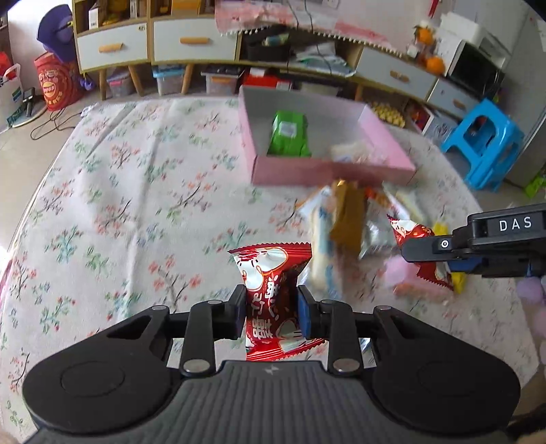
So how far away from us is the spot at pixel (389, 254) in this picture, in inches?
11.1 inches.

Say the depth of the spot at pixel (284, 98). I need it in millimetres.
The depth is 408 millimetres.

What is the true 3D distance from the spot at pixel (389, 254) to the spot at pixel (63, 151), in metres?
approx 0.504 metres

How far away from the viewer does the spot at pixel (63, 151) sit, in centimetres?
The spot at pixel (63, 151) sits about 29.6 centimetres away.

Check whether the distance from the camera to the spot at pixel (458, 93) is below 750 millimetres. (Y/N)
N.

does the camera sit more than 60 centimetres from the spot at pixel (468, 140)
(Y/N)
Y.

